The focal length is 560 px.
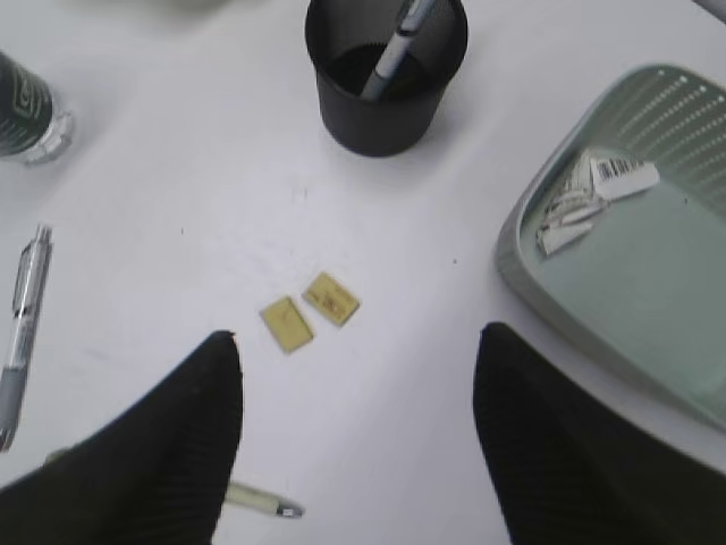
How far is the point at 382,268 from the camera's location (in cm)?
37.0

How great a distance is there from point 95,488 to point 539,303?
0.953ft

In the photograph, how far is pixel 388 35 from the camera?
364 mm

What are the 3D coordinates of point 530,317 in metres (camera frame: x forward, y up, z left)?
(0.372, -0.044, -0.110)

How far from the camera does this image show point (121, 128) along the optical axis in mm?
371

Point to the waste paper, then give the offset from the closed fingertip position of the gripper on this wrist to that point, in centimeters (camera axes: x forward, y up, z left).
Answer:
(590, 193), offset (23.6, 6.2, -14.5)

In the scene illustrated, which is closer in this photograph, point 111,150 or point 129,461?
point 129,461

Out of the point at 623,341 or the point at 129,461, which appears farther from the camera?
the point at 623,341

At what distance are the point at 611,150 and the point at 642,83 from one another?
69 mm

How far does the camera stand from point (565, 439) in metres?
0.08

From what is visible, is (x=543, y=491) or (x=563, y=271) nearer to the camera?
(x=543, y=491)

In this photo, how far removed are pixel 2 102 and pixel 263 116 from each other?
147 mm

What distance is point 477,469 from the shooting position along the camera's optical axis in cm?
36.2

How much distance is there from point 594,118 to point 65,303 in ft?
1.13

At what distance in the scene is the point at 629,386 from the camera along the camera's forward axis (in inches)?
14.58

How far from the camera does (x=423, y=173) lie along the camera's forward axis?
1.233 feet

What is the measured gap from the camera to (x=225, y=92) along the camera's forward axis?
0.38 m

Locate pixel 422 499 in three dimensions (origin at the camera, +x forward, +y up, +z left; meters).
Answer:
(0.360, -0.159, -0.037)
